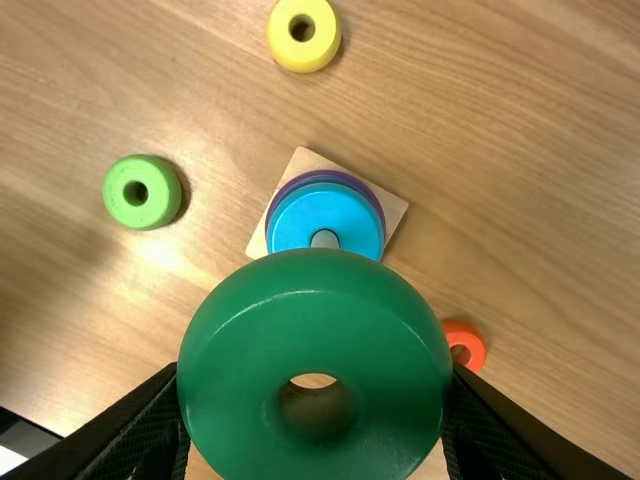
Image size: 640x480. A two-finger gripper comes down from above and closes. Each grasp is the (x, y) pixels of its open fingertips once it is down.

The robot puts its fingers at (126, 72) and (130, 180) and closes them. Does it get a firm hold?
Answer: No

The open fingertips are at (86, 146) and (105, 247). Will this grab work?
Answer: No

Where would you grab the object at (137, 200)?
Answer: [[139, 140], [156, 242]]

